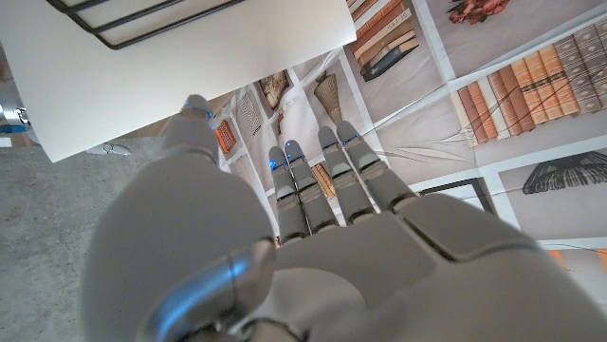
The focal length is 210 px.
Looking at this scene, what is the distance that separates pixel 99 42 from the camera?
0.175 metres

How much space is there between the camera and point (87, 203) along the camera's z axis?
1.242 metres

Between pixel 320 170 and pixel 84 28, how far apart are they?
0.547 m

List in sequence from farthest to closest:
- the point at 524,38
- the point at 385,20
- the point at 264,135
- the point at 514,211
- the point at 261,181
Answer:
the point at 261,181 > the point at 264,135 > the point at 385,20 > the point at 514,211 > the point at 524,38

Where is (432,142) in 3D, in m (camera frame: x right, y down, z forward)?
(0.280, -0.066, 0.441)

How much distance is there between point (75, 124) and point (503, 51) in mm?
571

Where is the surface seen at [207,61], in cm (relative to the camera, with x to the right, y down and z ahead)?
(-8.0, -9.2, 18.4)

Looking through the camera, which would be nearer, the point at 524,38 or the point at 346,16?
the point at 346,16

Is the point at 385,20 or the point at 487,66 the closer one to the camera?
the point at 487,66

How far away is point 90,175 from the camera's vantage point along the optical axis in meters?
1.278

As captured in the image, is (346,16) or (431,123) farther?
(431,123)

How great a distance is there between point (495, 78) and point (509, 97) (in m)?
0.037

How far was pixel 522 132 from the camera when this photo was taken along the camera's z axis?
0.354 meters

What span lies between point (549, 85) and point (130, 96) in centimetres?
55.3

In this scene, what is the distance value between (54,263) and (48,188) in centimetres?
37.2

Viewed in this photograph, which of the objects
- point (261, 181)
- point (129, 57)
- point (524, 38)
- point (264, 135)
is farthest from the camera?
point (261, 181)

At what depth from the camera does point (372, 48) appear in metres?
0.473

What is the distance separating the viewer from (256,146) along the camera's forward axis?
32.55 inches

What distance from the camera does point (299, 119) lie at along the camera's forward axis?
65.4cm

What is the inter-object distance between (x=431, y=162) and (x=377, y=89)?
190 millimetres

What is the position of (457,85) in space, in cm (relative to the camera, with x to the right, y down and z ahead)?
(29.6, -15.5, 39.4)

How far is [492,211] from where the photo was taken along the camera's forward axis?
40.5 centimetres

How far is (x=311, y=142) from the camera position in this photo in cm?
64.6
